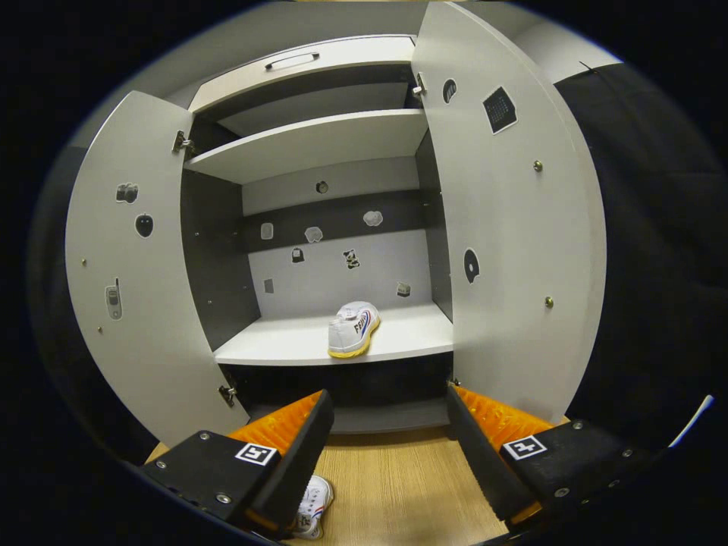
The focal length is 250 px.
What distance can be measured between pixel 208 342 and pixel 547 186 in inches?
22.84

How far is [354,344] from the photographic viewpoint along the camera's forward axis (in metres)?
0.368

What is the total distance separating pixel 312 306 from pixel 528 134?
0.648 meters

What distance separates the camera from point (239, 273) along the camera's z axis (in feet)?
1.935

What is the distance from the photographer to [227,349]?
0.438 meters

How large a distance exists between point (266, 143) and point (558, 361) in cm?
55.6

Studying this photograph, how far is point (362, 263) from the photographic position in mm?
639

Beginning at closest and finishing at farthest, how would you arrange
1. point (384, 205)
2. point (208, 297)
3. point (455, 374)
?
point (455, 374), point (208, 297), point (384, 205)

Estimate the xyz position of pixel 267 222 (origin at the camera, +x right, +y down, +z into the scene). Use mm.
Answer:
(-275, -161, 632)

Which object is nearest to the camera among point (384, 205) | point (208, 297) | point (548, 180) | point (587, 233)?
point (587, 233)

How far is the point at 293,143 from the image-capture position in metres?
0.416

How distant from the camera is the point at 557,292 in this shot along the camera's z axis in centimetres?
11.6

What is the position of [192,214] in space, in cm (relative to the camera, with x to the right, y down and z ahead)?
(-36.6, -14.0, 40.1)

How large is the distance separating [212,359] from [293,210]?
0.469m

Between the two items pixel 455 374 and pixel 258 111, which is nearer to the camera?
pixel 455 374

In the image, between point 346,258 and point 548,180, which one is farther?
point 346,258

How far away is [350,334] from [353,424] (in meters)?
0.263

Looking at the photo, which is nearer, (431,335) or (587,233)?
(587,233)

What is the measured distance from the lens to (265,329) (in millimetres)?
554

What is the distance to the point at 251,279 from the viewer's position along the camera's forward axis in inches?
25.58

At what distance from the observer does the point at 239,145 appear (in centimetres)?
35.8

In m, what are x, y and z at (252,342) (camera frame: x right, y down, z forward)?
(-0.251, 0.171, 0.475)

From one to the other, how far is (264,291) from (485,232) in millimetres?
619
